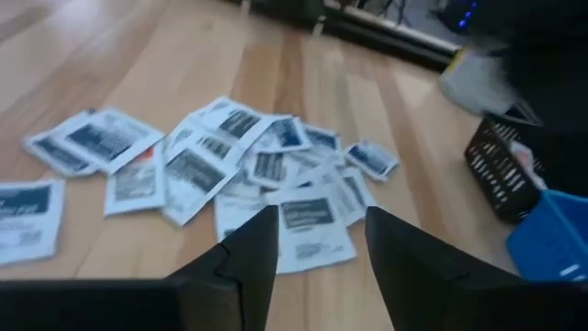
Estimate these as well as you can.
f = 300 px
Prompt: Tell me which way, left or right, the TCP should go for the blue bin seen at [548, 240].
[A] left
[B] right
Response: [B] right

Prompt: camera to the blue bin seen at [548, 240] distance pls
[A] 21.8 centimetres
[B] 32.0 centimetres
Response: [A] 21.8 centimetres

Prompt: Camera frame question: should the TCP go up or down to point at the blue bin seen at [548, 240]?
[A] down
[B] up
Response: [A] down

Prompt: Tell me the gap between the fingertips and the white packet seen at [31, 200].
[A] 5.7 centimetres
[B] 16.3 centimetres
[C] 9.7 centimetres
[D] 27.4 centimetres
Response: [B] 16.3 centimetres

